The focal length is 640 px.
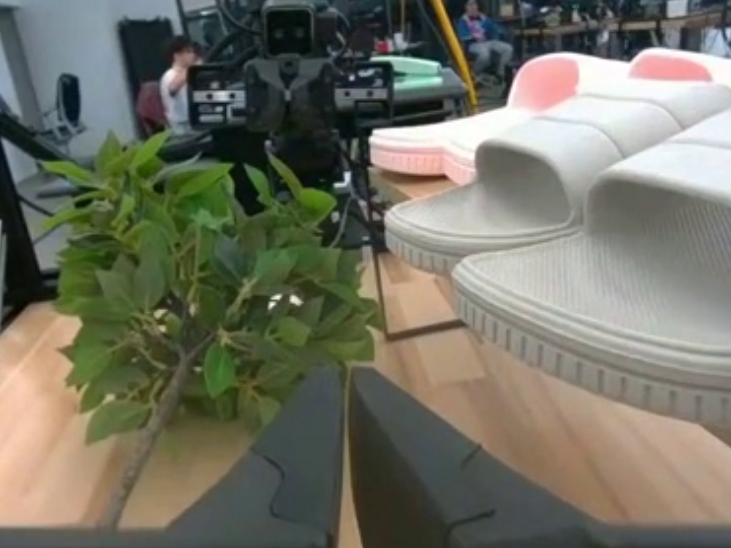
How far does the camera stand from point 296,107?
1.700 feet

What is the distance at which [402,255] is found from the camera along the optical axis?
0.843 feet

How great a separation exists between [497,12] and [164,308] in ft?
17.92

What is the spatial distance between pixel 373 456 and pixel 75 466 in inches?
15.88

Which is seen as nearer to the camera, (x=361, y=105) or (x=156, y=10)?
(x=361, y=105)

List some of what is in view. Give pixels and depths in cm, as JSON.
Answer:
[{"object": "grey slides", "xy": [690, 257], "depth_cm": 18.5}]

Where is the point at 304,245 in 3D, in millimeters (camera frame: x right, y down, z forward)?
(-40, -18, 405)

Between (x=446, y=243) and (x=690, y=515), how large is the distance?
209mm

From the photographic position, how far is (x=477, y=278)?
193mm

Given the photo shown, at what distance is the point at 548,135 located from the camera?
10.40 inches

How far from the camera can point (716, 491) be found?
350mm

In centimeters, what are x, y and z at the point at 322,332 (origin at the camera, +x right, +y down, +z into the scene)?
(-2.9, 3.7, 40.5)

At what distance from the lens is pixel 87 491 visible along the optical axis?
39.2cm

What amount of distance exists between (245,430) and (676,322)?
330 mm

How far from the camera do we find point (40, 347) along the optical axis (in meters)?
0.61

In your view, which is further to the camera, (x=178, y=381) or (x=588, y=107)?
(x=178, y=381)

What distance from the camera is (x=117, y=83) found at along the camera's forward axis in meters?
4.84

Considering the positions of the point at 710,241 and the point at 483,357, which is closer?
the point at 710,241
